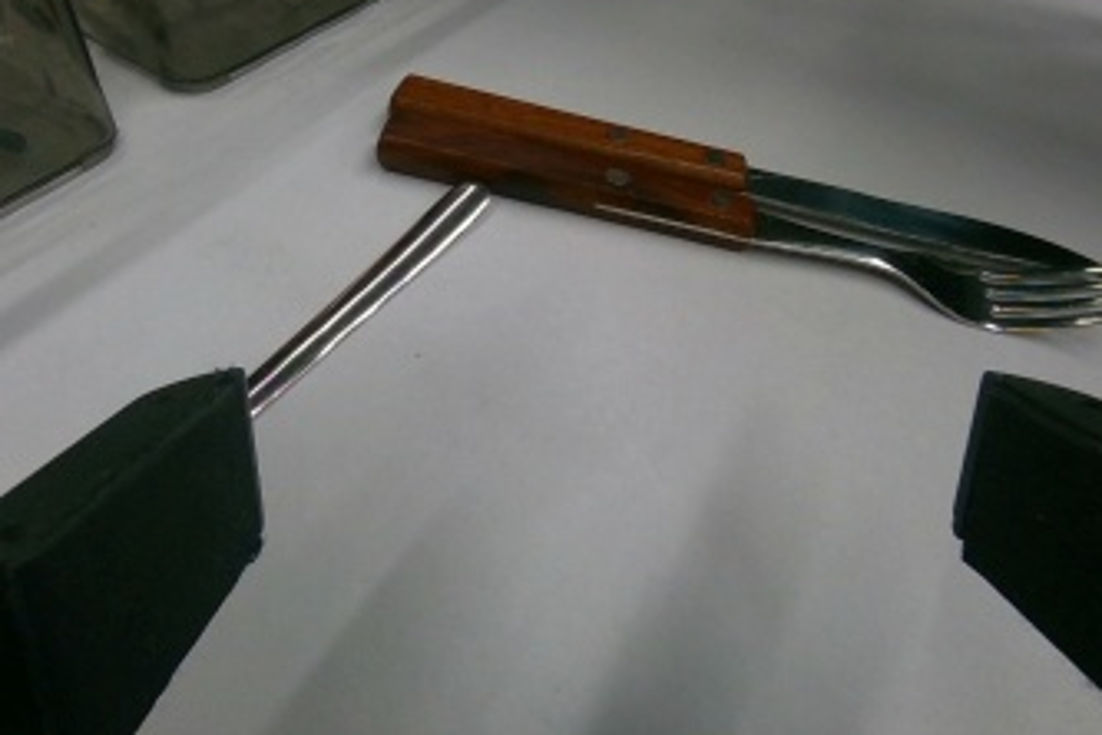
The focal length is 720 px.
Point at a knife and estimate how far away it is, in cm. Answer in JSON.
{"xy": [603, 170], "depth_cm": 18.3}
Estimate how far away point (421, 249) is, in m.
0.168
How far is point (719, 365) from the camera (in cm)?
15.9
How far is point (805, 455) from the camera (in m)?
0.147
